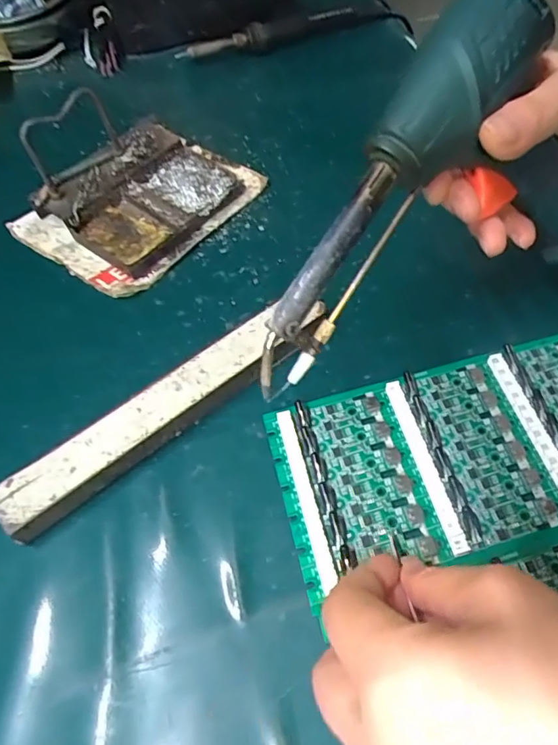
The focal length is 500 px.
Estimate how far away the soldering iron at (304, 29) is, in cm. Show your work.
Opposite edges: (175, 55), (411, 26)
True size parallel to the image plane: about 23.4 cm
Size in the image = sqrt((411 - 175)^2 + (55 - 26)^2) = 238 px
Depth = focal length * true size / size in the image = 500 * 23.4 / 238 = 49.2 cm
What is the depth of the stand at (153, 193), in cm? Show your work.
Opposite edges: (19, 127), (220, 227)
True size parallel to the image plane: about 15.5 cm
Size in the image = sqrt((220 - 19)^2 + (227 - 127)^2) = 225 px
Depth = focal length * true size / size in the image = 500 * 15.5 / 225 = 34.4 cm
